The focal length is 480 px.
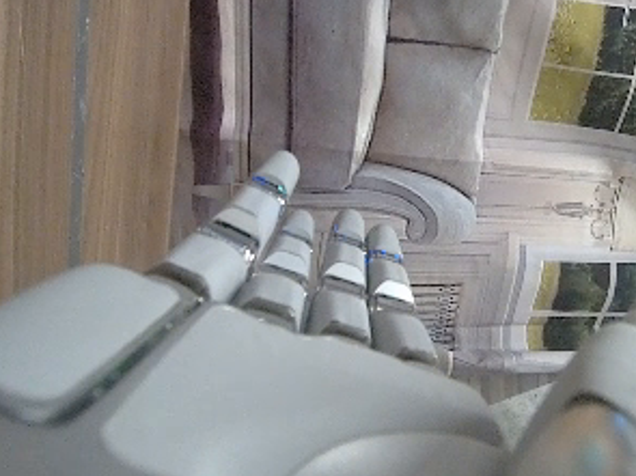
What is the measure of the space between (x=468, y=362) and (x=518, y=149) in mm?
294

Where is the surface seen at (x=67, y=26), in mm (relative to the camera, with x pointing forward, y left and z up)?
(356, 155, 127)

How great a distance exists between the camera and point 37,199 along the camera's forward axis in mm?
356

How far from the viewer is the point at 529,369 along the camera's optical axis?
68.2 centimetres

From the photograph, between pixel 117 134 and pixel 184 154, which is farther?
pixel 184 154

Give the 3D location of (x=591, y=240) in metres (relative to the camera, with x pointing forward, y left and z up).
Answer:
(0.660, -0.418, -0.004)

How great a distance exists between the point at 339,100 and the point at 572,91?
1.043 ft

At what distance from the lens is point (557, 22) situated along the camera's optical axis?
554mm

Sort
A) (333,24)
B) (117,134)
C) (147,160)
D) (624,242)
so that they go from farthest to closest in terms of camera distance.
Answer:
(624,242), (333,24), (147,160), (117,134)

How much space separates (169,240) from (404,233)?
0.30 m

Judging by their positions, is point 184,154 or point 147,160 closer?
point 147,160

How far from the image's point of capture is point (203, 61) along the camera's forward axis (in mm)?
638

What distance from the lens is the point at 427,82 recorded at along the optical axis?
628 millimetres

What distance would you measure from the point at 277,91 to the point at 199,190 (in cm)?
15.9

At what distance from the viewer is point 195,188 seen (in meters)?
0.69

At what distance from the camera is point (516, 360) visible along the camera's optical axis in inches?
26.72

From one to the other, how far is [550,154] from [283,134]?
0.38m

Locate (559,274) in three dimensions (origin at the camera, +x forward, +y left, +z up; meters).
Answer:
(0.664, -0.364, -0.052)

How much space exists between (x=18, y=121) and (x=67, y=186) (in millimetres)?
75

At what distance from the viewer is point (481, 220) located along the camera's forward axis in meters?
0.65

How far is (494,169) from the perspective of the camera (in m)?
0.65

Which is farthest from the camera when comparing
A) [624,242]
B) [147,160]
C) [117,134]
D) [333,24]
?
[624,242]

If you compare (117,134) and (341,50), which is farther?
(341,50)
